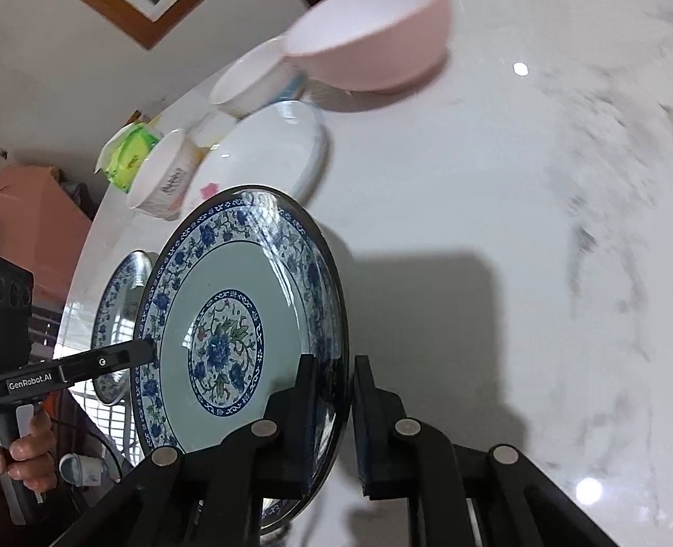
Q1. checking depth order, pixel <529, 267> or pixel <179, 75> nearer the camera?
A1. pixel <529, 267>

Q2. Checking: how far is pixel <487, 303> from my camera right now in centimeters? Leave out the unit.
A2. 15.8

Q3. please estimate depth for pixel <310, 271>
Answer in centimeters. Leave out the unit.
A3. 14.1

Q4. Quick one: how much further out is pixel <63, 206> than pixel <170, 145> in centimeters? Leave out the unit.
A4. 131.4

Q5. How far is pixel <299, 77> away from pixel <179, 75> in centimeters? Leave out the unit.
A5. 124.6

